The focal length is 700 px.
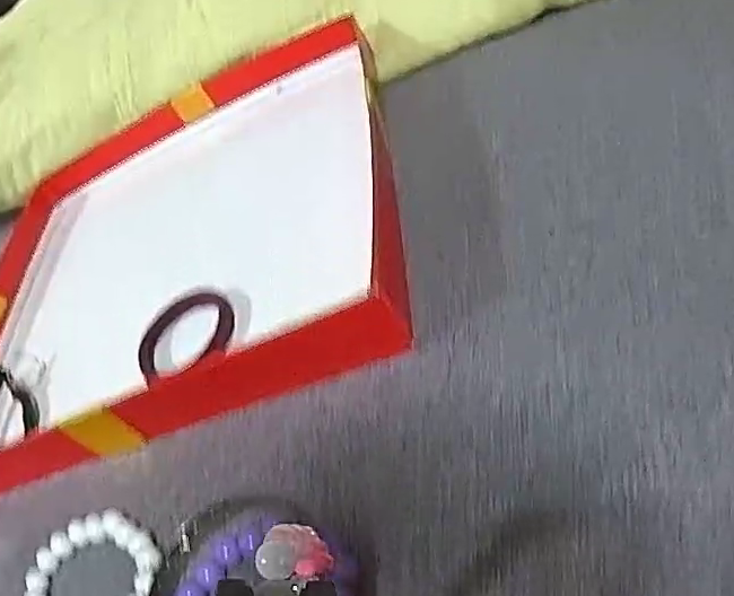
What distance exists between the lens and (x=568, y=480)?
18.0 centimetres

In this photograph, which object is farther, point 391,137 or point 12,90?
point 12,90

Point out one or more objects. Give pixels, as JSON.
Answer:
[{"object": "clear bead bracelet", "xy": [278, 560]}]

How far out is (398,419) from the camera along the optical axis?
219 mm

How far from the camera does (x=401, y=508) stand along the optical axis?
19.5 cm

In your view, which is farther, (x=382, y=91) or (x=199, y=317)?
(x=382, y=91)

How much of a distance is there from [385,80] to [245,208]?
0.420 feet

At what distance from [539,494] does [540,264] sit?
9.1 cm

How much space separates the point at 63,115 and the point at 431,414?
14.36 inches

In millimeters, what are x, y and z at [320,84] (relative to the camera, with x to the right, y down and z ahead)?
(-26, -134, 417)

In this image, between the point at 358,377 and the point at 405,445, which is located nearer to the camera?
the point at 405,445

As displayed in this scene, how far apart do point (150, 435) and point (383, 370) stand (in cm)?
9.8

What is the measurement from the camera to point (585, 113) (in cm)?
30.1

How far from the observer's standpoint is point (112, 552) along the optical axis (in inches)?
9.01

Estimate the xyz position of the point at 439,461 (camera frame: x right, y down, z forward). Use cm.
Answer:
(2.2, 4.8, 20.2)

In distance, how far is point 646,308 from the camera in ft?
0.69

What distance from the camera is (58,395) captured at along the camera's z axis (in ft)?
1.04

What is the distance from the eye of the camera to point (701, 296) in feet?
0.67
